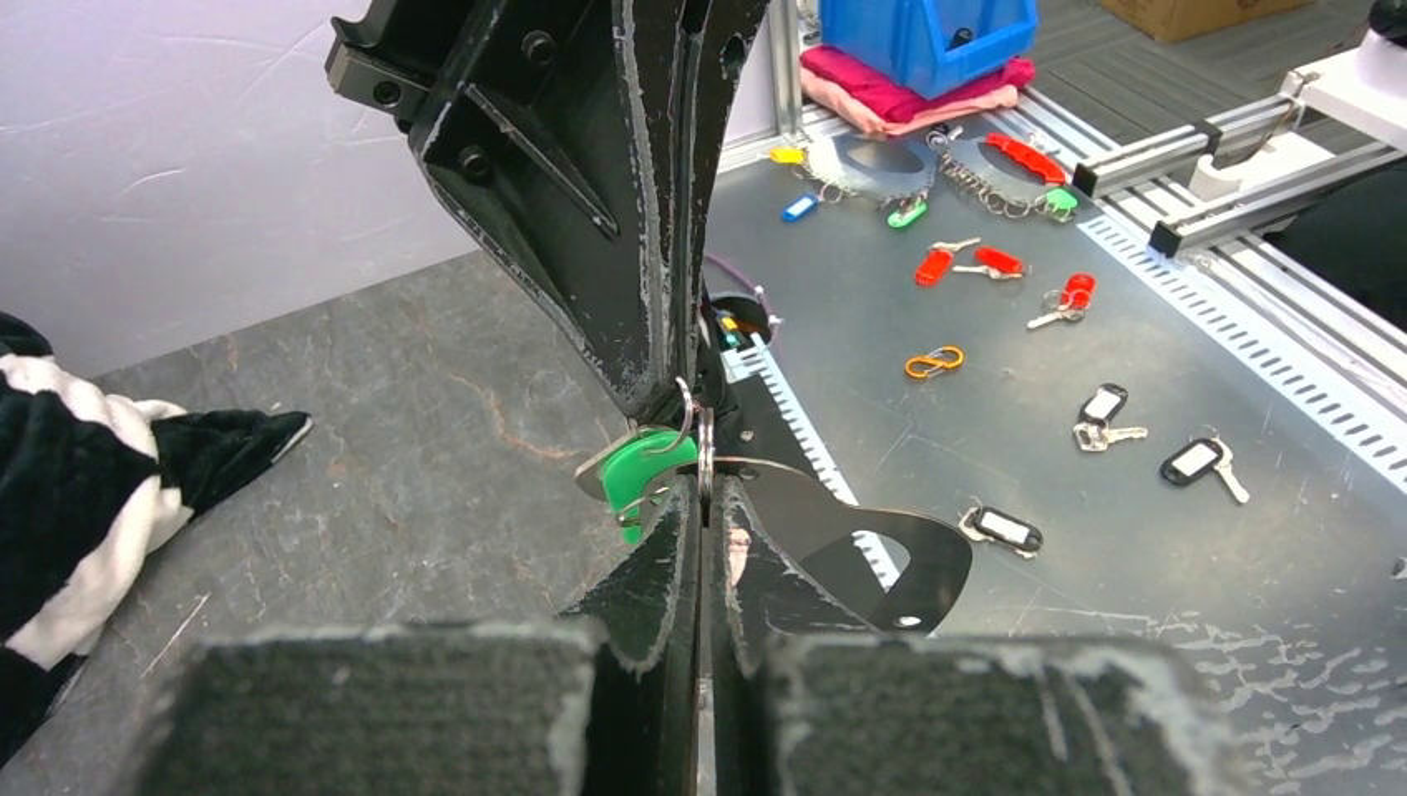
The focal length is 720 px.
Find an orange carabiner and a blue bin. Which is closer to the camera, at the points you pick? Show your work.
Orange carabiner: at (925, 365), depth ≈ 61.2 cm
Blue bin: at (896, 33), depth ≈ 81.8 cm
Compare the depths: 61.2 < 81.8
Closer: orange carabiner
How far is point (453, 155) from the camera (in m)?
0.163
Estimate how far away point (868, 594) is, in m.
0.489
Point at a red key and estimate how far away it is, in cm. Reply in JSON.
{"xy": [929, 272], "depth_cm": 68.4}
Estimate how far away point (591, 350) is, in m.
0.152
